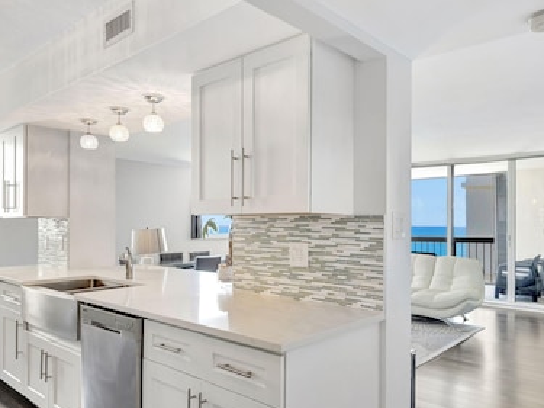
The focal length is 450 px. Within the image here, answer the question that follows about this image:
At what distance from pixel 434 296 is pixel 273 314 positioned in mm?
3797

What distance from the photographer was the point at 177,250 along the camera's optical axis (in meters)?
8.35

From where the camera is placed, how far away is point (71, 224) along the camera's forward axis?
4.33m

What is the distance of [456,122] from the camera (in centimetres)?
446

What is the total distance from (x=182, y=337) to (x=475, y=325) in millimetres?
4411

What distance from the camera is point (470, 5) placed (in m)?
1.62

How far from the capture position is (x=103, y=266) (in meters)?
4.41

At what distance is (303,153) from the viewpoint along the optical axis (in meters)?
1.91

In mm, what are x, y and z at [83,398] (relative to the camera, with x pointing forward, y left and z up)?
(2563, 1002, -1053)

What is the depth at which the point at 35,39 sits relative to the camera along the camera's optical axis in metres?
2.95

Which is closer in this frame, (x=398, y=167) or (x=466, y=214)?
(x=398, y=167)

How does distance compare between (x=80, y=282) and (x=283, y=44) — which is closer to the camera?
(x=283, y=44)

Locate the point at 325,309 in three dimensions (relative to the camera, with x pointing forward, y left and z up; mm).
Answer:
(2087, -260, -499)

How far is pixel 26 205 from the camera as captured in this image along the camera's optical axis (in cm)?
410

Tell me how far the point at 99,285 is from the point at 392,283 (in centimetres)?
250

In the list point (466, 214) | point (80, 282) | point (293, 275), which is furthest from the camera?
point (466, 214)

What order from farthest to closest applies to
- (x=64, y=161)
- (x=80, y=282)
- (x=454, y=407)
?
(x=64, y=161) > (x=80, y=282) > (x=454, y=407)

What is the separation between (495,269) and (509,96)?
165 inches

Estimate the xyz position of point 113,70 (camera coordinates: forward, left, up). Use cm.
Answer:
(247, 82, 70)

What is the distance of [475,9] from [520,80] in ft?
5.73

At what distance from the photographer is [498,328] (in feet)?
16.6

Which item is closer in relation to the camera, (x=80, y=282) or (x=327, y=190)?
(x=327, y=190)

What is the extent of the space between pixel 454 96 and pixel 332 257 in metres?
2.14
